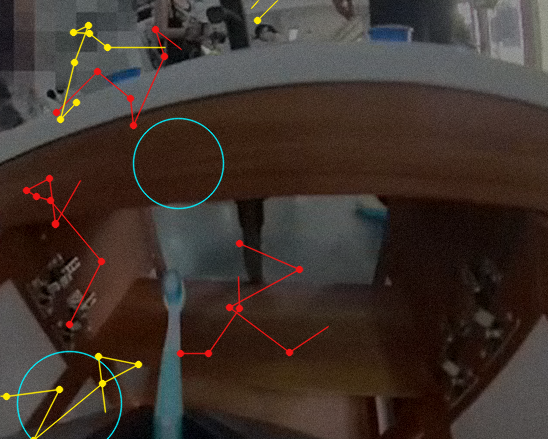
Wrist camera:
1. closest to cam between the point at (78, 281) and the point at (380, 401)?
point at (78, 281)
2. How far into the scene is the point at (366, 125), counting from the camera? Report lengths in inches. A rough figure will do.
7
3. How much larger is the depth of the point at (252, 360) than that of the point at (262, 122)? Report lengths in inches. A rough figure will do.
7
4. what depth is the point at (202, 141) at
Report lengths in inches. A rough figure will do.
7
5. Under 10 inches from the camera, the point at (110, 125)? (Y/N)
Y
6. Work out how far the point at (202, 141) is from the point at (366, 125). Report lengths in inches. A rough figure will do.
4
